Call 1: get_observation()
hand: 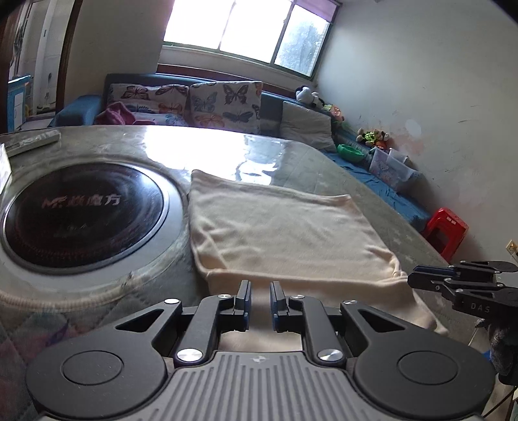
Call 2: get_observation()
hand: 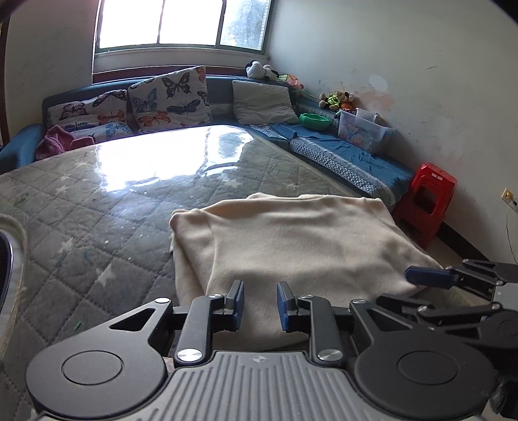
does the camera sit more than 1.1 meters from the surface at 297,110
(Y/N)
Y

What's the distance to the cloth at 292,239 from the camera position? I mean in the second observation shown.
0.23 meters

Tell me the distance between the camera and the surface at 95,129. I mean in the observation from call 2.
1.16 meters

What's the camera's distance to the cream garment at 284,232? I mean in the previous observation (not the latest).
0.30 meters

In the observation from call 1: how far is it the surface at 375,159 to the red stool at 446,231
0.91 meters

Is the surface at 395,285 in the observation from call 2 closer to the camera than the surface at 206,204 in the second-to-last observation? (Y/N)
Y

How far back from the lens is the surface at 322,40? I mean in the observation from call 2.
1.86 meters

